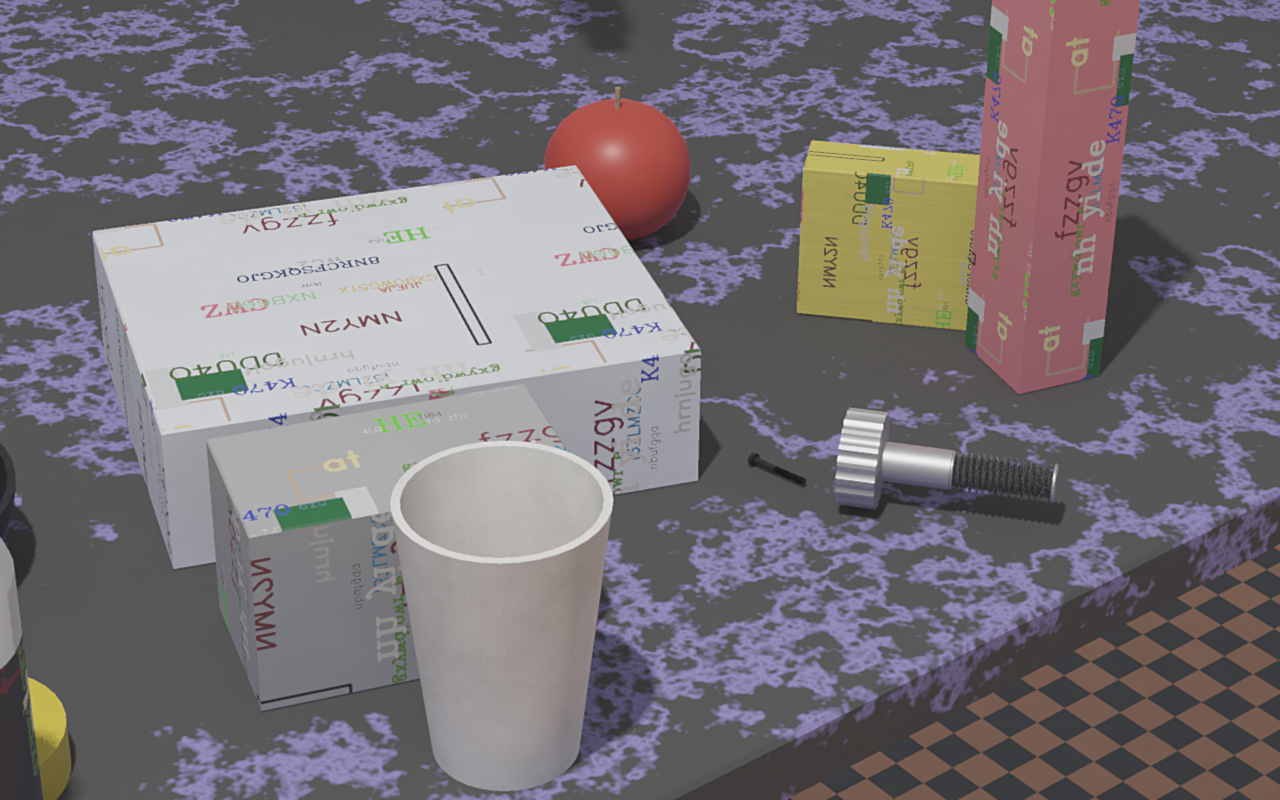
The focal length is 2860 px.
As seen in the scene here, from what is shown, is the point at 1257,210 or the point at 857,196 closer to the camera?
the point at 857,196

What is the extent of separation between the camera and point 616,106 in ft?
4.24

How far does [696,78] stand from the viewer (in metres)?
1.47

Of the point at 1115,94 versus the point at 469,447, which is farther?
the point at 1115,94

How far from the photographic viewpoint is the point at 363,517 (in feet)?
3.23

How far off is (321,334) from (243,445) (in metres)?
0.11

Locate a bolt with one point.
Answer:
(758, 461)

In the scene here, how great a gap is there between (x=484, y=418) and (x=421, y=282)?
13.1 centimetres

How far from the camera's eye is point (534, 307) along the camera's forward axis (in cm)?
113.7

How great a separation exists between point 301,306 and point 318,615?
17.9cm

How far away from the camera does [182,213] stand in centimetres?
133.5

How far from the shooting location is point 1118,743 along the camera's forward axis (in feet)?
8.16

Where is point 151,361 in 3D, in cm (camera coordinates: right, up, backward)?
(-18.8, 1.5, -109.8)

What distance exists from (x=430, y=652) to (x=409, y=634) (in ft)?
0.22

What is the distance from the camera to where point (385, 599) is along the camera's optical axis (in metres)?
1.00

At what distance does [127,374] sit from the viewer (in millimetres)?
1139

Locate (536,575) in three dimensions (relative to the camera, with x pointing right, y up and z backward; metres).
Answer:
(-0.033, -0.056, -0.919)

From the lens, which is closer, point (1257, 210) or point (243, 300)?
point (243, 300)
